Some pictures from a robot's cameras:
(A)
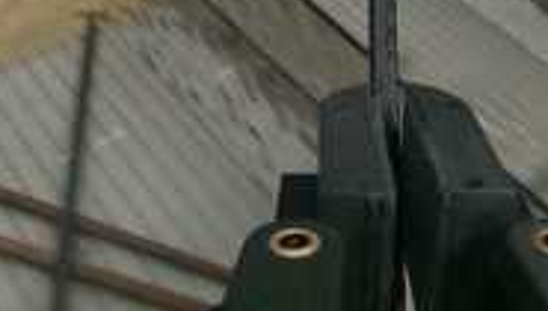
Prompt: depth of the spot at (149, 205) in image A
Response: About 0.273 metres from the camera.

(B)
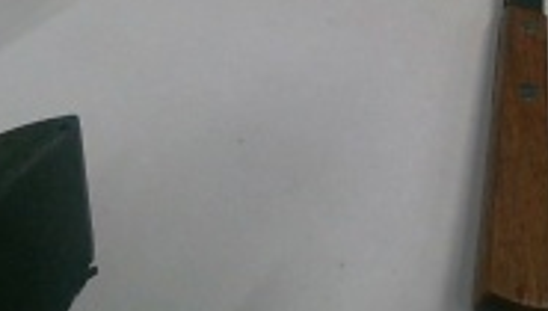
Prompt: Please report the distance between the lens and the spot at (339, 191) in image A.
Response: Depth: 0.077 metres.

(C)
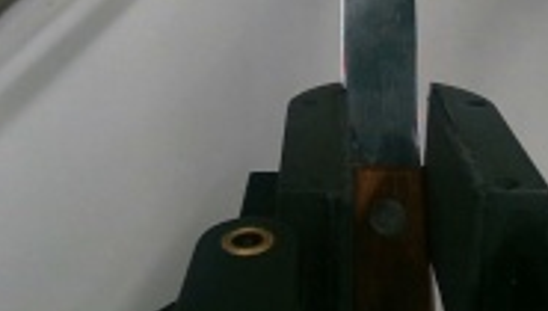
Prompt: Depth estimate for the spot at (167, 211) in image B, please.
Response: 0.146 metres from the camera.

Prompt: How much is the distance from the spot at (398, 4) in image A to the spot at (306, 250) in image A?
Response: roughly 0.327 metres

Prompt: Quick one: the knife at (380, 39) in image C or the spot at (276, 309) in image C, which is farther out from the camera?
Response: The knife at (380, 39) in image C.

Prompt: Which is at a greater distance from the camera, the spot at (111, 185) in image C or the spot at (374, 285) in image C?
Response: The spot at (111, 185) in image C is further away.

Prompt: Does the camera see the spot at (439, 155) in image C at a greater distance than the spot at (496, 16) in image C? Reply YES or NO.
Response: NO

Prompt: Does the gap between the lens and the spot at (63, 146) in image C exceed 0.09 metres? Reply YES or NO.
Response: YES

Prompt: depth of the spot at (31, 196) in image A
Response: The spot at (31, 196) in image A sits about 0.272 metres away.

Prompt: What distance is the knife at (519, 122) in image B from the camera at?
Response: 0.154 metres, roughly.

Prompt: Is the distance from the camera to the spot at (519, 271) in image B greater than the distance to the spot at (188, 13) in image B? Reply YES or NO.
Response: NO

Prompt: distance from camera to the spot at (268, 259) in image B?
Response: It's about 0.141 metres away.

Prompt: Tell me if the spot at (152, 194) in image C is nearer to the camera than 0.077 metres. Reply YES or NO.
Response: NO

